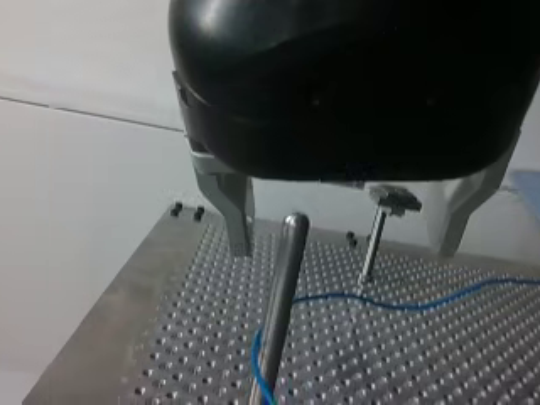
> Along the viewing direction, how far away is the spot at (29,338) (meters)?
Around 1.31 m.
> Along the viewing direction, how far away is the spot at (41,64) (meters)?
Around 1.28 m.
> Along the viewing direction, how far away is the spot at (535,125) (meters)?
Around 1.31 m.
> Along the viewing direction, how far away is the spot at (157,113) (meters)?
Around 1.24 m.
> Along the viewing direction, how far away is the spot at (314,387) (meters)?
Around 0.36 m.
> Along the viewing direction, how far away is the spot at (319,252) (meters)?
Around 0.63 m.
